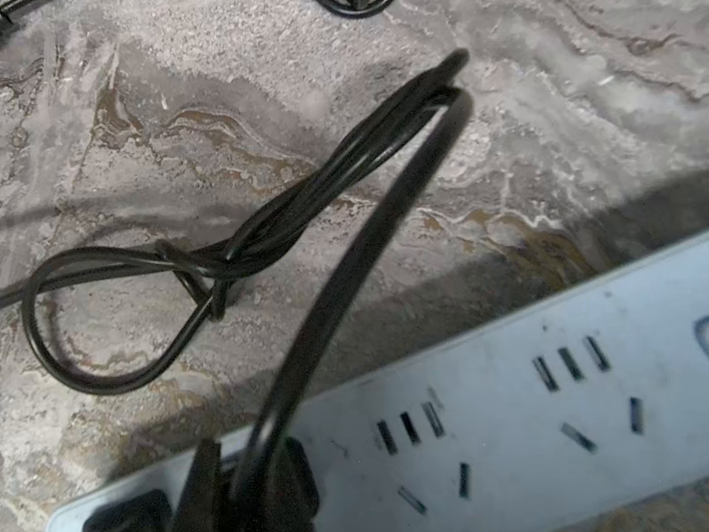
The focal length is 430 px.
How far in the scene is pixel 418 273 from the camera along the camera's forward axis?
15.8cm

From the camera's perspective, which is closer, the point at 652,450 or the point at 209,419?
the point at 652,450

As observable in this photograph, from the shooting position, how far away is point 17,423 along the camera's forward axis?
0.147 m

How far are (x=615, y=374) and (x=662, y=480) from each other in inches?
0.87

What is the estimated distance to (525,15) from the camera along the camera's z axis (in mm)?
172

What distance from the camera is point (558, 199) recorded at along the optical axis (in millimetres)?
162

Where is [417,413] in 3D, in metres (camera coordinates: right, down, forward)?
(0.014, 0.035, 0.124)

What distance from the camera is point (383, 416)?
0.124m

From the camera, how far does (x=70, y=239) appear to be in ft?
0.518

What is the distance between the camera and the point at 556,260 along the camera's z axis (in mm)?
159

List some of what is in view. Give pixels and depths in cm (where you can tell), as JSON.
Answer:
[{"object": "strip", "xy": [676, 393], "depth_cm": 12.6}, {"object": "cord", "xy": [352, 267]}]

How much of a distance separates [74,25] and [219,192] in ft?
0.382

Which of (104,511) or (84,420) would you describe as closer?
(104,511)

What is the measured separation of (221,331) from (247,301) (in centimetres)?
1.4

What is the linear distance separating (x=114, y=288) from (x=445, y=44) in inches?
6.17

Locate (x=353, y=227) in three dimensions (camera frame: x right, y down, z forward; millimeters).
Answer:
(-2, -14, 160)

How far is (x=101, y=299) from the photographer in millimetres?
154

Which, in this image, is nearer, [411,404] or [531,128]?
[411,404]
